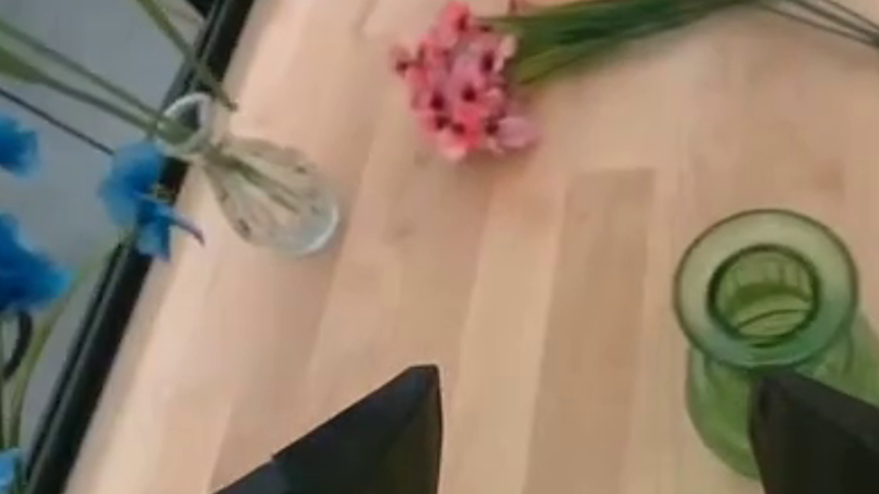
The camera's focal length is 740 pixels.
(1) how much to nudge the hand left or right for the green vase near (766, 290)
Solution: Just about 58mm to the right.
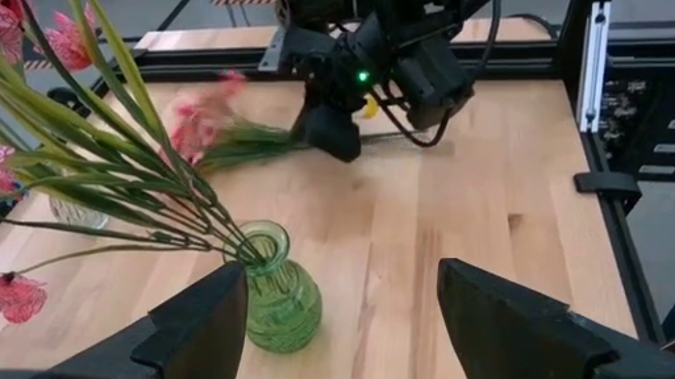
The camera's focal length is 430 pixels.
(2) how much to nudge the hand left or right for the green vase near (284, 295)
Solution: Just about 24mm to the left.
